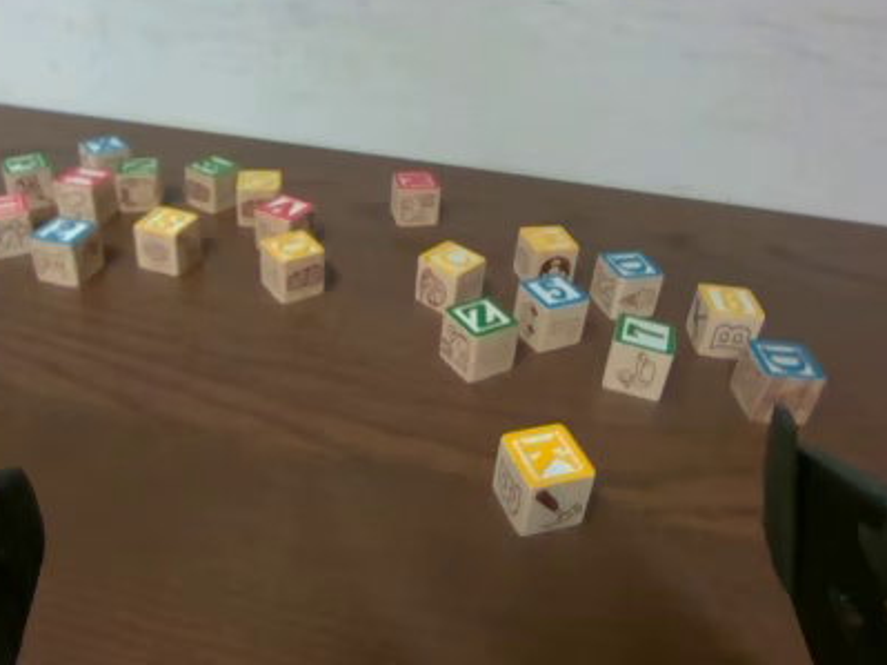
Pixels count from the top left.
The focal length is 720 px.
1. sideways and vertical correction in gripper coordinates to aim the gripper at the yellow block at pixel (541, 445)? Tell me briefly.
Go 6.4 cm right and 12.7 cm down.
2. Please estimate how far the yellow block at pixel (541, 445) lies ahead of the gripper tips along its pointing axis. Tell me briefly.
17.5 cm from the fingertips.
